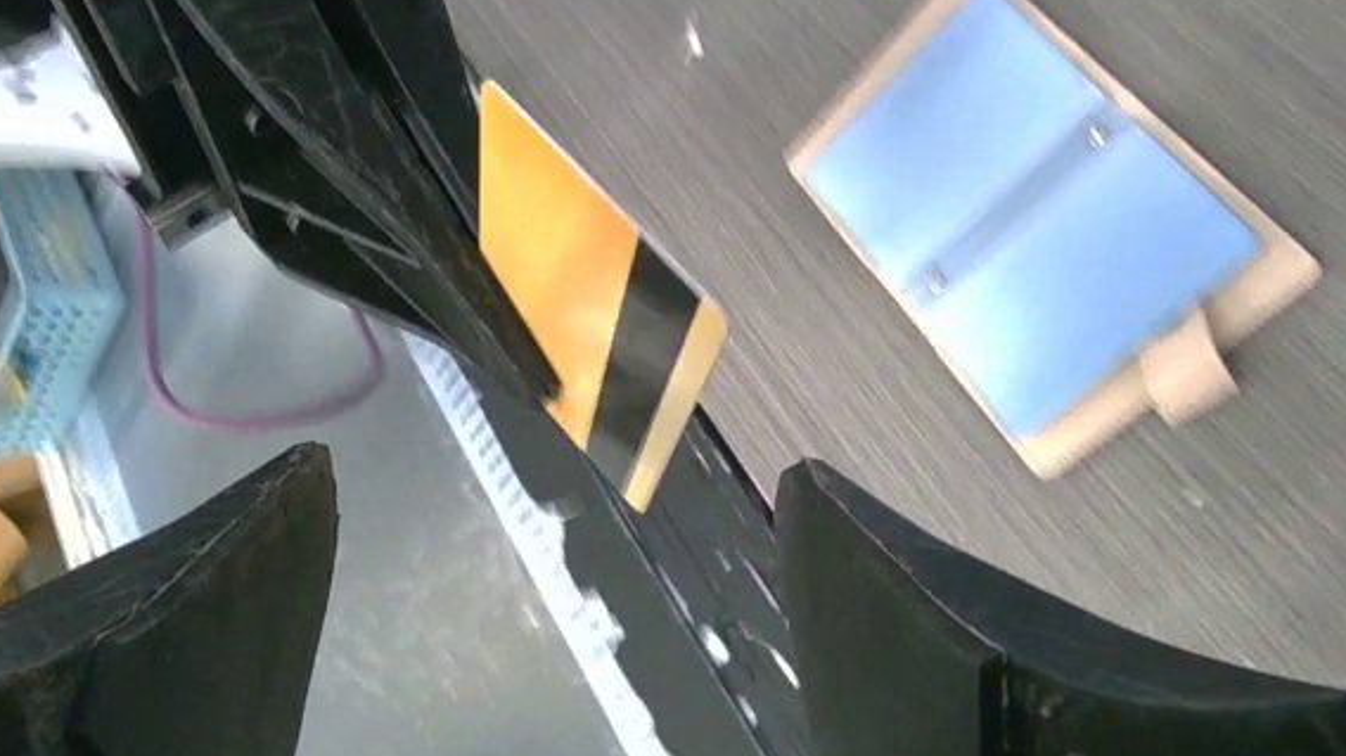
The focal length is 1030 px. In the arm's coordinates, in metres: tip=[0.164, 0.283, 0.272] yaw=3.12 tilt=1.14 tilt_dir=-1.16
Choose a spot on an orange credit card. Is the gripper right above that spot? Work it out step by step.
Orange credit card: at (574, 285)
Spot straight below the gripper: (1087, 457)
Gap right in the picture ≈ -0.014 m
Gap up in the picture ≈ 0.031 m
Picture right, in the arm's axes = (cos(yaw), sin(yaw)) = (cos(3.12), sin(3.12)) = (-1.000, 0.022)
Picture up, in the arm's axes = (-sin(yaw), cos(yaw)) = (-0.022, -1.000)
Move = gap right × picture right + gap up × picture up = -0.014 × (-1.000, 0.022) + 0.031 × (-0.022, -1.000) = (0.013, -0.031) m
New position = tip + move = (0.164, 0.283) + (0.013, -0.031) = (0.177, 0.252) m
Length of the move = √(0.013² + (-0.031)²) = 0.034 m
Lined up (within 0.02 m)? 0.034 ≥ 0.02, so no
